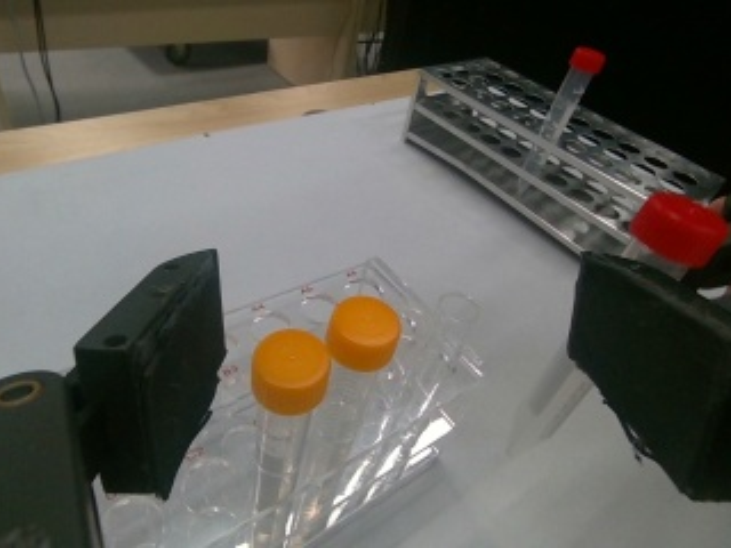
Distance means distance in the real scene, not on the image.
So how far is the spot at (x=709, y=243) from the spot at (x=524, y=165)? No need to be exact.
about 291 millimetres

I'd like to know which is nearer the camera: the spot at (x=320, y=94) or the spot at (x=156, y=165).
the spot at (x=156, y=165)

Camera distance of the spot at (x=713, y=377)? No need to be exact.
about 69 millimetres

I'd like the distance from the camera to the spot at (x=656, y=220). No need to be exact.
about 131 millimetres

Out of the spot at (x=709, y=243) and the spot at (x=524, y=165), which one is the farther away?
the spot at (x=524, y=165)

Estimate the camera's range to the spot at (x=183, y=489). No need to be exact.
about 149 millimetres

What is the Euclidean distance between the spot at (x=713, y=377) and the spot at (x=183, y=489)? No need to be exact.
about 141 millimetres

